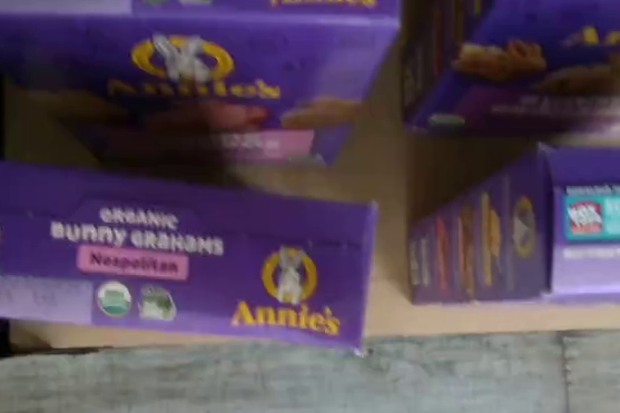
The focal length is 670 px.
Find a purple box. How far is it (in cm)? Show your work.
Pixel: (15, 242)
Opposite edges: (125, 326), (142, 179)
Apparent span = √((142 - 125)² + (326 - 179)²) = 148 px
True span ≈ 4.3 cm
Depth = focal length × true span / apparent span = 670 × 4.3 / 148 = 19.5 cm
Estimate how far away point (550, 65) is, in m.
0.291
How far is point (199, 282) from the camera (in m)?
0.194
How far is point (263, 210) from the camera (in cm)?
19.6
